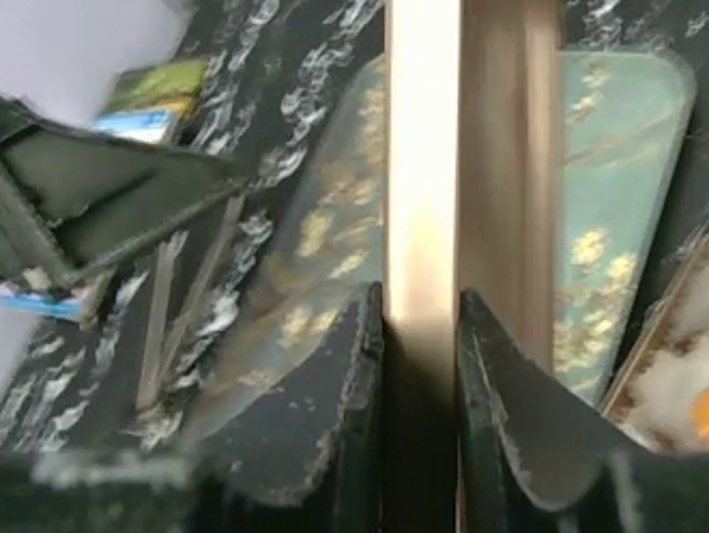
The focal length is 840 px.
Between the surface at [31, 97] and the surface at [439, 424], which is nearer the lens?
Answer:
surface at [439, 424]
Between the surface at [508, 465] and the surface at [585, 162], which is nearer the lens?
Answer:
surface at [508, 465]
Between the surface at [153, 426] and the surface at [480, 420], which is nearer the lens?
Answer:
surface at [480, 420]
